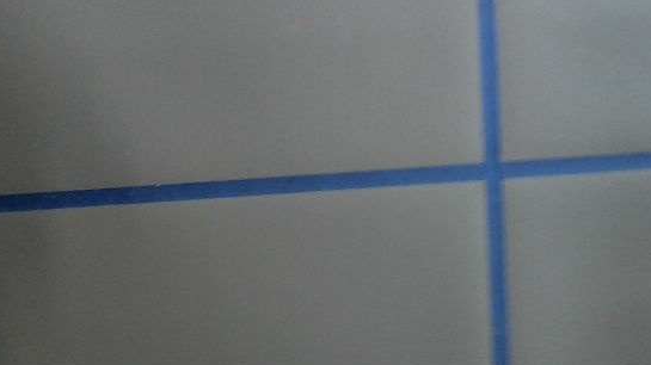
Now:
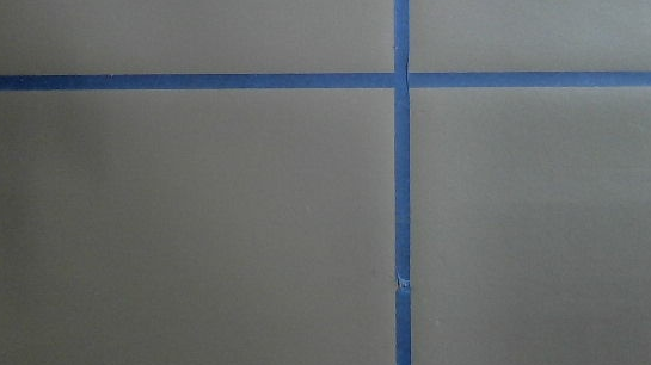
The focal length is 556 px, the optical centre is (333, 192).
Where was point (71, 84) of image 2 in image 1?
[109, 197]
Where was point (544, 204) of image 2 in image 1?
out of view
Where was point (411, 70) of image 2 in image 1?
[503, 159]
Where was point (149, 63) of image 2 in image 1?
[199, 169]
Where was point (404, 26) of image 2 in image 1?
[492, 109]
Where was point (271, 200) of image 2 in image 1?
[349, 318]
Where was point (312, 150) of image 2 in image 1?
[393, 258]
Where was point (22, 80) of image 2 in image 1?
[52, 196]
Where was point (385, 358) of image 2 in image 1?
out of view
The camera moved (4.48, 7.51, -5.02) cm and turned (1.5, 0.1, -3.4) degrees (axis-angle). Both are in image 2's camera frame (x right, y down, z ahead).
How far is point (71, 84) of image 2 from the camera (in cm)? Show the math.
In image 1: (109, 197)
Lens distortion: small
Without the rotation = (109, 197) rotated by (-1.5, -0.1, 3.4) degrees = (107, 198)
Disparity in y = 198 - 84 = 114 px
Pixels from centre = 198 - 192 = 6 px
Depth = (focal length × move down - pixels from centre × move ahead) / disparity = (556 × 7.51 - 6 × (-5.02)) / 114 = (4175.56 - (-30.12)) / 114 = 4205.68 / 114 = 36.9 cm
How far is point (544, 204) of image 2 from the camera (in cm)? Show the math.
In image 1: out of view, so can't triangulate
Depth by eye ≈ 36.6 cm
